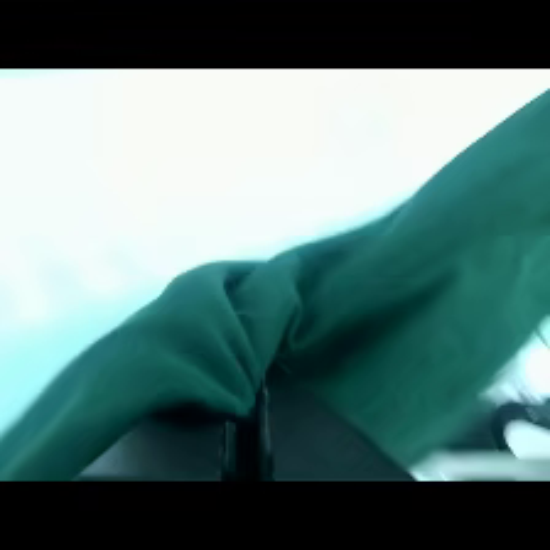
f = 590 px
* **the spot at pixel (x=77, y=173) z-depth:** 27 in.
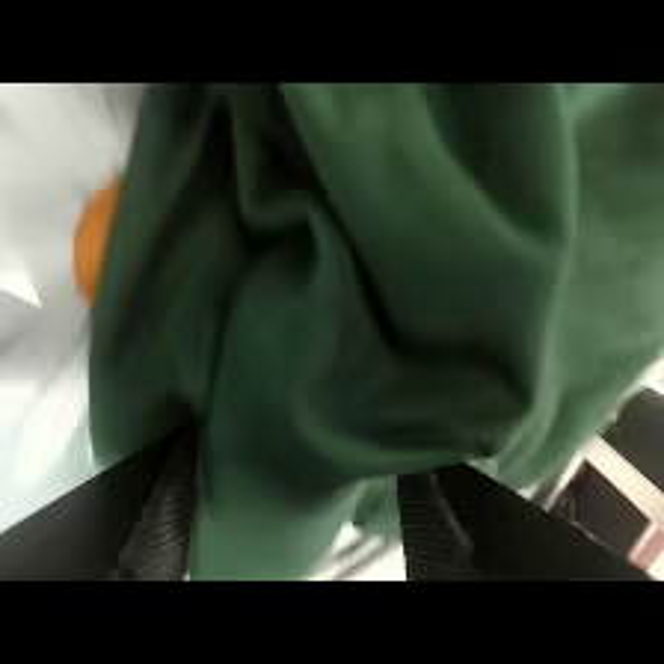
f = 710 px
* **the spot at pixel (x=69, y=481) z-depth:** 7 in.
